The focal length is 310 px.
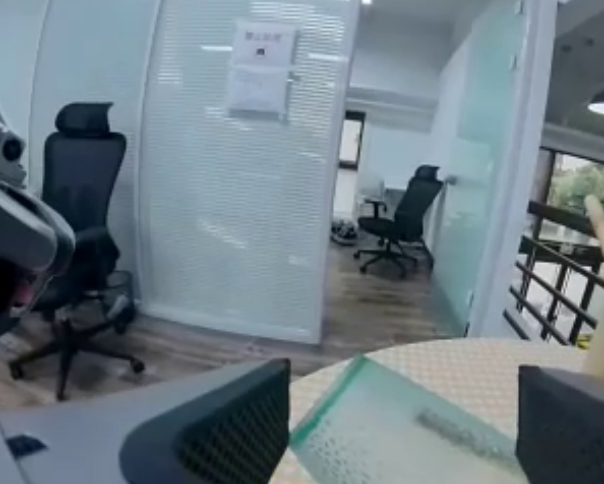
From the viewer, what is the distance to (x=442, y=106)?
10.927 ft

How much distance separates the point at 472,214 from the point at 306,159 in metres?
1.056

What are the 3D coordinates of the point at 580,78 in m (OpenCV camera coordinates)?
(3.735, -2.354, 2.751)

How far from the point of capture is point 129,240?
76.48 inches

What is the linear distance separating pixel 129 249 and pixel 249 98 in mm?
1189

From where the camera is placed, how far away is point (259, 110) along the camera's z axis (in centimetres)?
154.5

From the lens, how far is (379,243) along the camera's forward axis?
3.449 meters

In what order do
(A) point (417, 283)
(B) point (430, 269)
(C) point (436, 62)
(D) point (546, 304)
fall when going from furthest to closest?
(D) point (546, 304) → (C) point (436, 62) → (B) point (430, 269) → (A) point (417, 283)

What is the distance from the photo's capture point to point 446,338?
1843mm

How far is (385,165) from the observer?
441.5 centimetres

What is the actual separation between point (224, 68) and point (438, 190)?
2130 millimetres

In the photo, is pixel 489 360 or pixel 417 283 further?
pixel 417 283

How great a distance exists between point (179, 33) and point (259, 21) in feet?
1.518

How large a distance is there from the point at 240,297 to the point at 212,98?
111.0 cm

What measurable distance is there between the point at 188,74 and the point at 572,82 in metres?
4.671

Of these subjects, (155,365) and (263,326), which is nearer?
(155,365)

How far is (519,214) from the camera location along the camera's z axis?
1316mm

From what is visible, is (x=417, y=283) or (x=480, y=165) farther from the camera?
(x=417, y=283)

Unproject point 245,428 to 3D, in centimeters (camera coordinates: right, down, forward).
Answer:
(-1.7, 4.8, 7.7)

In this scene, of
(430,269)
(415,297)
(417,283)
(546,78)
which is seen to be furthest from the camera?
(430,269)

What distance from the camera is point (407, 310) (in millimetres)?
2249

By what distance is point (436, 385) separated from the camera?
1.447 ft

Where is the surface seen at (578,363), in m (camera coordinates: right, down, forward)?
(0.513, 0.256, 0.417)
